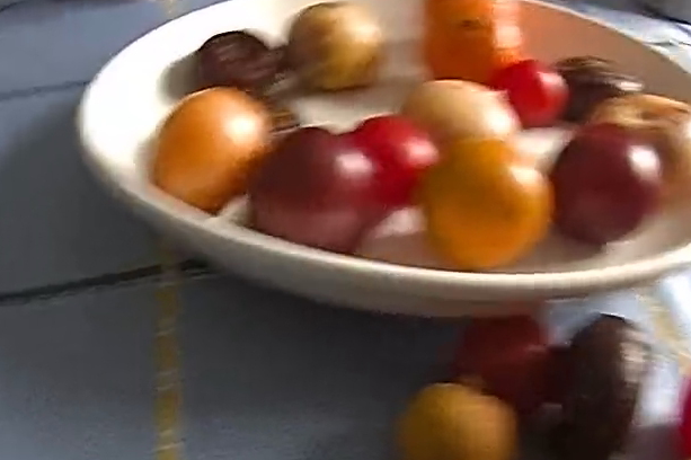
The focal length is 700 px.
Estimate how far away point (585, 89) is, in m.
0.265
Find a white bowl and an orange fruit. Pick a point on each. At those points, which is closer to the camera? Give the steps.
White bowl: pixel (397, 273), depth ≈ 15.8 cm
Orange fruit: pixel (484, 196), depth ≈ 18.4 cm
Depths: 15.8 < 18.4
Closer: white bowl
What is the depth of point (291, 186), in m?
0.187
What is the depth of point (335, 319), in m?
0.211
